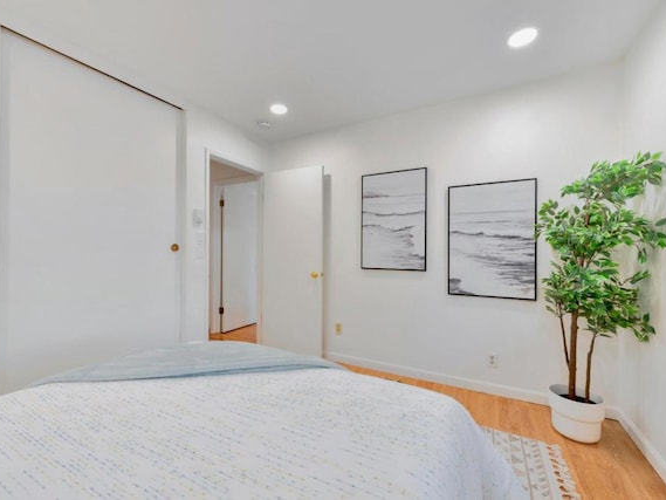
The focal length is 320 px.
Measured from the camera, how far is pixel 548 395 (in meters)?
2.36

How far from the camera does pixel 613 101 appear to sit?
7.25 feet

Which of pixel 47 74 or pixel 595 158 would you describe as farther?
pixel 595 158

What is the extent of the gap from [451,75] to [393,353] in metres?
2.32

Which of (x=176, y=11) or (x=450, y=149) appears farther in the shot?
(x=450, y=149)

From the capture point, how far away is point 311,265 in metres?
3.21

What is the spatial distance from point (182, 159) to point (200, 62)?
788mm

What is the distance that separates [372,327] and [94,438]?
2.41 metres

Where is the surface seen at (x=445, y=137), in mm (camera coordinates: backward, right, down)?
(-2739, 959, -963)

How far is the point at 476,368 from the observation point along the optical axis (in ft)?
8.61

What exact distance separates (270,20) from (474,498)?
229 centimetres

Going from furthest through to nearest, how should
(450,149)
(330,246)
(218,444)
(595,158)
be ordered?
1. (330,246)
2. (450,149)
3. (595,158)
4. (218,444)

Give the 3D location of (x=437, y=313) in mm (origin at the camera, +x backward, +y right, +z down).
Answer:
(-2769, 899, 546)

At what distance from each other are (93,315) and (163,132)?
1453 millimetres

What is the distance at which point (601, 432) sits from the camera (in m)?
2.01

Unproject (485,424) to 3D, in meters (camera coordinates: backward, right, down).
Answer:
(-2.15, 1.02, 1.17)

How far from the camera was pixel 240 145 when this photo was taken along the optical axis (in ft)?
10.5

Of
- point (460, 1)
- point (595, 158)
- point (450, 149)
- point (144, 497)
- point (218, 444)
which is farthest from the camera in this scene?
point (450, 149)

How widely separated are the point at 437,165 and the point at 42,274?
292cm

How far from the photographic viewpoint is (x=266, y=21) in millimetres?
1758

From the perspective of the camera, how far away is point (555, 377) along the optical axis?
7.77 ft

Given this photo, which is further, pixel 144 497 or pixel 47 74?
pixel 47 74

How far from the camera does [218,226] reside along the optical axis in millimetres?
4343
